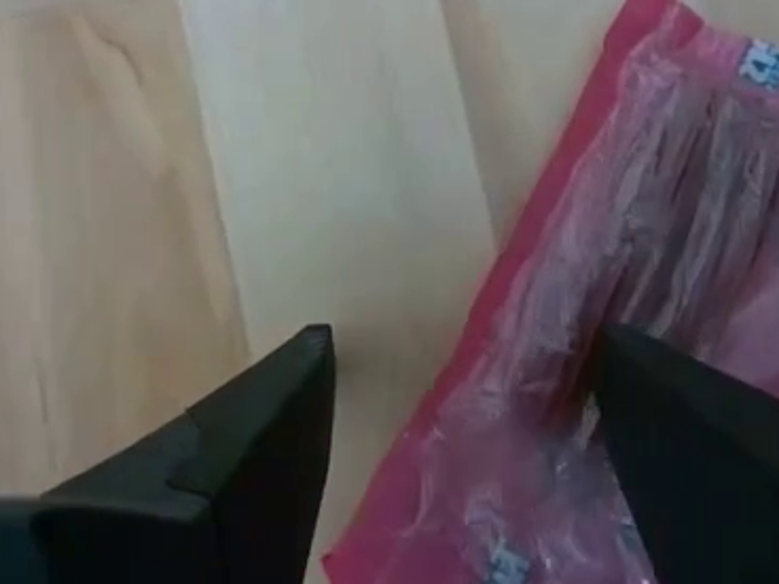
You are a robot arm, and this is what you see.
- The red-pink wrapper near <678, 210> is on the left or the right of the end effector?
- The answer is right.
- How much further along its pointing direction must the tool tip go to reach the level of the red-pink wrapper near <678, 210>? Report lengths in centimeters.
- Around 1.3cm forward.
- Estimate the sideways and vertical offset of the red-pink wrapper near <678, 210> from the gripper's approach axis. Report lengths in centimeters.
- It's 3.5cm right and 2.0cm up.
